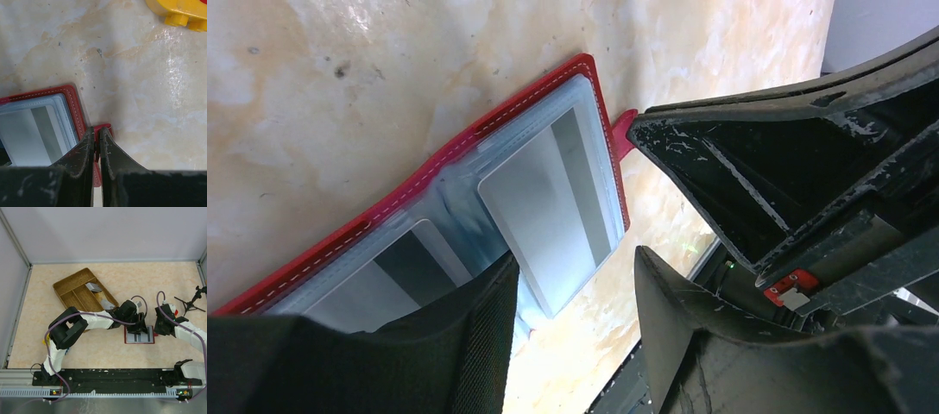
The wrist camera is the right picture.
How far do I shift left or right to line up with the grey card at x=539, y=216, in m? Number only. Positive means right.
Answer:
-0.016
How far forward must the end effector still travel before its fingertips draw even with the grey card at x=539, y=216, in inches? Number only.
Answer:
0.4
